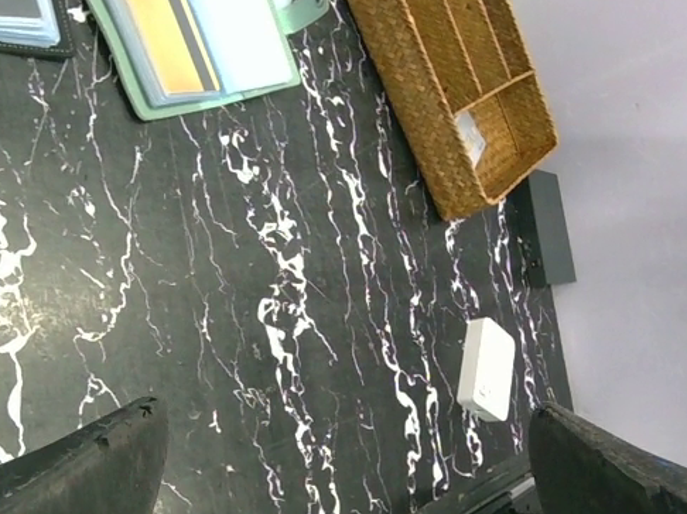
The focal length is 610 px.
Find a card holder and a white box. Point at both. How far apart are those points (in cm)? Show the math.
Card holder: at (10, 21), depth ≈ 34.6 cm
White box: at (488, 350), depth ≈ 68.0 cm
Offset in the image plane ≈ 39.8 cm
Depth offset = 68.0 - 34.6 = 33.4 cm
Straight-line distance = √(offset in the image plane² + depth offset²) = √(39.8² + 33.4²) = 52.0 cm
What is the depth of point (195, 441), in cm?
41.6
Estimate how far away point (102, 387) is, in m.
0.374
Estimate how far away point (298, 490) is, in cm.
47.8
